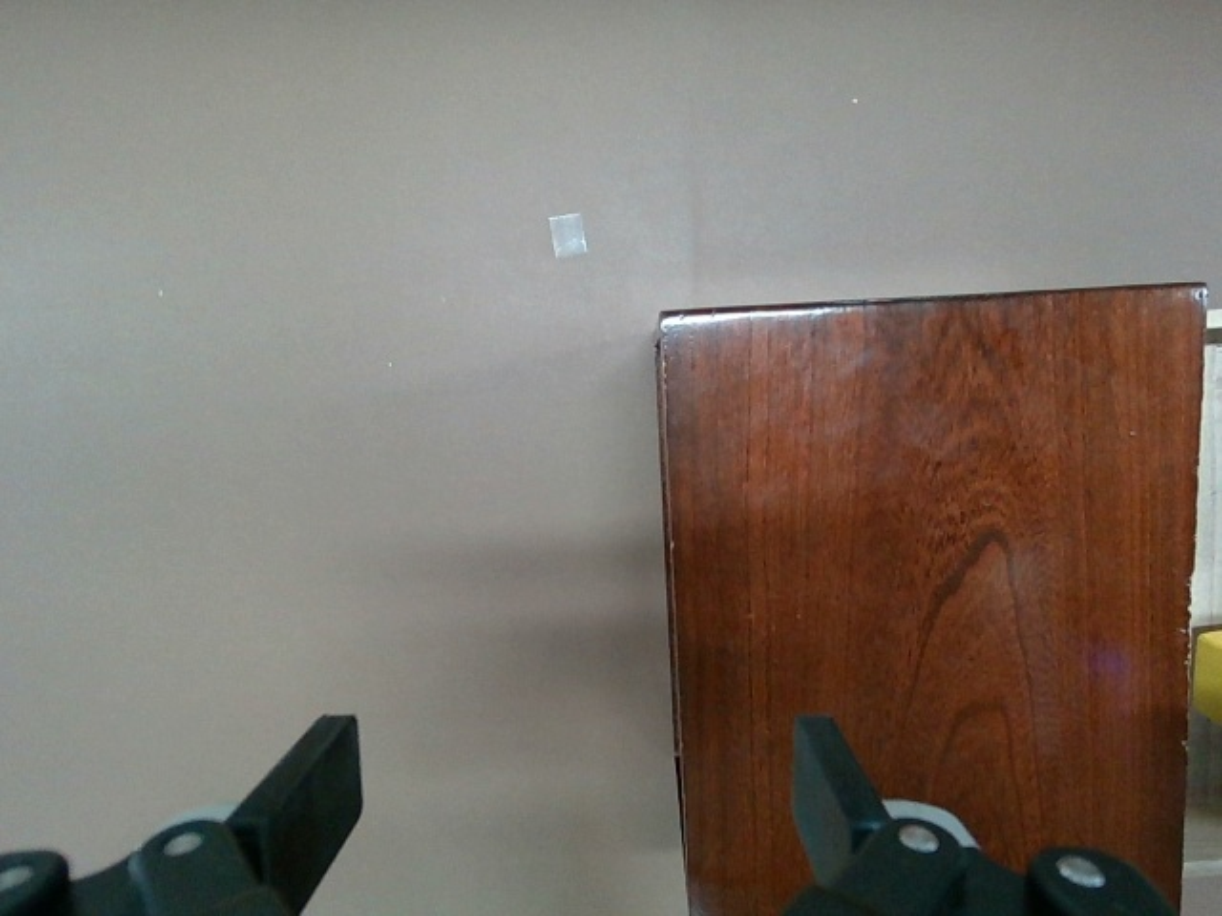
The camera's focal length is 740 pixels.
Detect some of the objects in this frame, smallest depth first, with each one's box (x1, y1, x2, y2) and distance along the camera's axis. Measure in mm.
- brown wooden panel: [659, 286, 1205, 916]; 360 mm
- clear tape piece: [548, 214, 588, 260]; 551 mm

